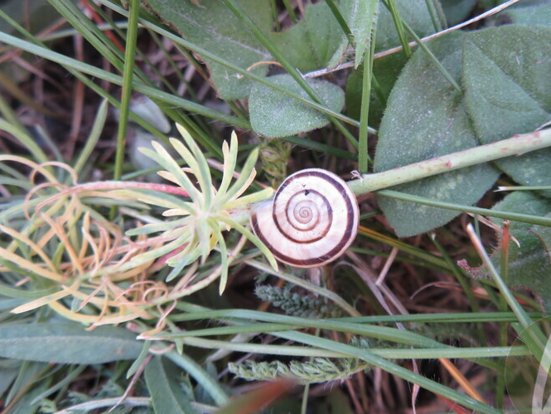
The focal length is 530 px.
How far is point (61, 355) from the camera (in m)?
0.104
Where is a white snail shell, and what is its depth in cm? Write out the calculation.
Pixel: (308, 219)
Endpoints: (261, 240), (355, 197)
Span in pixels = sqrt((355 - 261)^2 + (240 - 197)^2) = 103 px
Actual span: about 1.8 cm
Depth = focal length * actual span / span in pixels = 530 * 1.8 / 103 = 9.3 cm
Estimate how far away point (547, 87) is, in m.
0.095
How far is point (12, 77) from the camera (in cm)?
13.4
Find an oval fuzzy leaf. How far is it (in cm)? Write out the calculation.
Pixel: (427, 138)
Endpoints: (424, 231), (432, 41)
Span in pixels = sqrt((432 - 424)^2 + (231 - 41)^2) = 190 px
Actual span: about 3.5 cm
Depth = focal length * actual span / span in pixels = 530 * 3.5 / 190 = 9.8 cm
